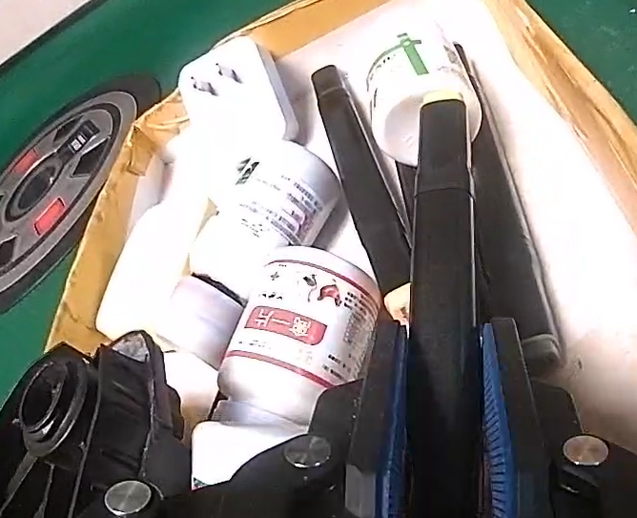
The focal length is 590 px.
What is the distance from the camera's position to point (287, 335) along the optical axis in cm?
15.0

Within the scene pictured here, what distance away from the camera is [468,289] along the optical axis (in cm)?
12.4

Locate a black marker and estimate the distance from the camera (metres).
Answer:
[441,310], 0.123 metres

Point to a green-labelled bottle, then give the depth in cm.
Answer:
(418, 81), 16.7 cm

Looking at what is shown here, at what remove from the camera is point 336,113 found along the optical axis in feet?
0.70

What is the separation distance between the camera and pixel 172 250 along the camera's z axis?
21.9cm

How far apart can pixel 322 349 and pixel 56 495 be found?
7.5 cm

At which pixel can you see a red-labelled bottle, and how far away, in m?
(303, 329), 0.150 m

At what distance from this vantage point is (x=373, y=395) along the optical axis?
0.325 feet

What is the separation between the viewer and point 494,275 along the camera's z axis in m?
0.15

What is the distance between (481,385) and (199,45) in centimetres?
37.2

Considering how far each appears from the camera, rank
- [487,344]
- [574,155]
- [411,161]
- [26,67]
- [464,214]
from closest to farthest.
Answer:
[487,344]
[464,214]
[574,155]
[411,161]
[26,67]

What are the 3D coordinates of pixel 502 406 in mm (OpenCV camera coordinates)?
(30, 25, 93)

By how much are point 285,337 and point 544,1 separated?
0.21 m

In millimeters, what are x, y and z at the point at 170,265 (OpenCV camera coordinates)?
(-56, 3, 215)

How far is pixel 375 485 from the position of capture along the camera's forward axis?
0.261ft

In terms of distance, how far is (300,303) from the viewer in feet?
0.51

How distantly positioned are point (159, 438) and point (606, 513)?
3.71 inches

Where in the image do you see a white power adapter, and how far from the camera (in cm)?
(236, 91), 24.2 cm

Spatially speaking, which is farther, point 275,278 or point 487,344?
point 275,278

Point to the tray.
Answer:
(632,157)

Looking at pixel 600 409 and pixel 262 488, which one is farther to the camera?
pixel 600 409
